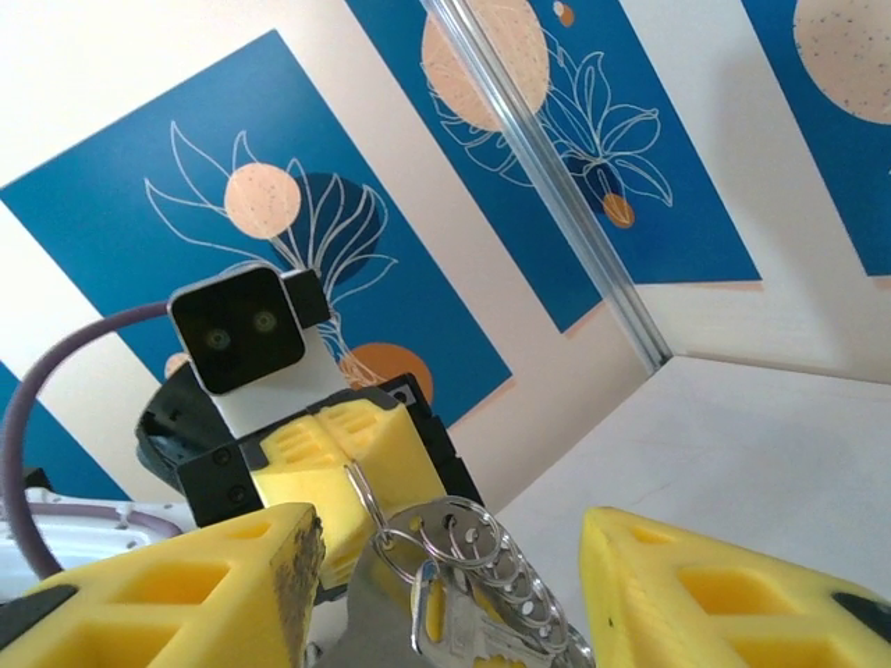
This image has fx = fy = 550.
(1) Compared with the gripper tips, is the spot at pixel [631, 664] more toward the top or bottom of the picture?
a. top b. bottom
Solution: b
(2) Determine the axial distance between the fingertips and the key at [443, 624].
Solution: 1.4 cm.
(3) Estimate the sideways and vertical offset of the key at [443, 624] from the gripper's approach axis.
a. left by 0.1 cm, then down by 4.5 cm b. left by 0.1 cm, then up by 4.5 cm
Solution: a
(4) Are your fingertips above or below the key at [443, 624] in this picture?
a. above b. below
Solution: a
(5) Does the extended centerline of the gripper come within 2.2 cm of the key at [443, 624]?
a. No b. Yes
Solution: a
